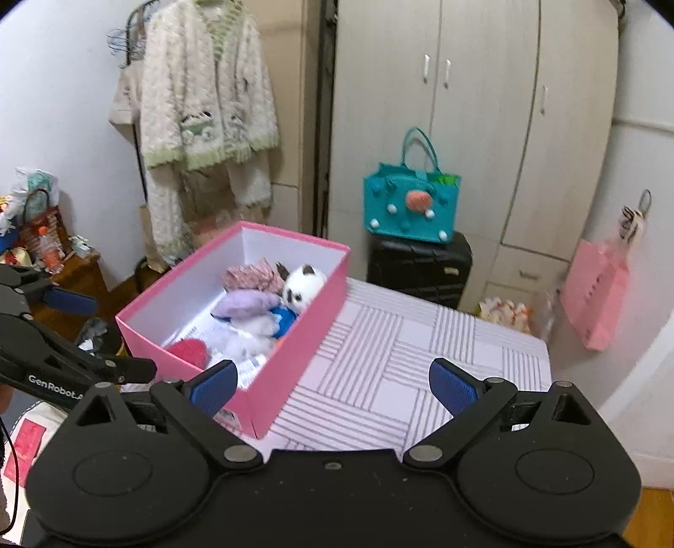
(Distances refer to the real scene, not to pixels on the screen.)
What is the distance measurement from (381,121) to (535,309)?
0.99 meters

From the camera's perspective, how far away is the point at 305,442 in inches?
13.23

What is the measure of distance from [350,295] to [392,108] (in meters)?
0.77

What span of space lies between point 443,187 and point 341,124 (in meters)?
0.44

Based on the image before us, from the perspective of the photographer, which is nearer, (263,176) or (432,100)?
(432,100)

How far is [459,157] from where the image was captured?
0.97m

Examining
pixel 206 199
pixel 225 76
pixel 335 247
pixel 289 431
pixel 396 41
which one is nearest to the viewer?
pixel 289 431

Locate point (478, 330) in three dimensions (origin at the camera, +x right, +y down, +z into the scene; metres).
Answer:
(0.255, 0.066, 0.504)

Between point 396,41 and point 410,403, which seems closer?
point 410,403

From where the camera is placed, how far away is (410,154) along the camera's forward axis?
1020mm

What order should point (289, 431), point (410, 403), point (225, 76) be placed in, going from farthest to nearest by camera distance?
point (225, 76), point (410, 403), point (289, 431)

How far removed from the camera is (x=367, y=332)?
0.49 m

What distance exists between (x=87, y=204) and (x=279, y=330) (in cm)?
133.6

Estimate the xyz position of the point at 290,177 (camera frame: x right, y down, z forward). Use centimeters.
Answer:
(-18.7, -51.2, 132.5)

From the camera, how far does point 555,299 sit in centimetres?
104.7

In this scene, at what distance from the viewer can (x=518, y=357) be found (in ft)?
1.49

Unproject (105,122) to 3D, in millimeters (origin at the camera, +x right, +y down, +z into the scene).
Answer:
(-1052, -791, 1010)

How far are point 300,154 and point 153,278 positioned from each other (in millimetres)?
1084

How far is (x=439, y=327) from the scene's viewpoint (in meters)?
0.51

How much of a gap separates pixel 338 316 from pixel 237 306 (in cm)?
18.5

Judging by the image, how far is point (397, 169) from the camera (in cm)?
100.8

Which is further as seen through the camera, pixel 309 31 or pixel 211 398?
pixel 309 31

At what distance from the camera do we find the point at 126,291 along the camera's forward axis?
4.788ft
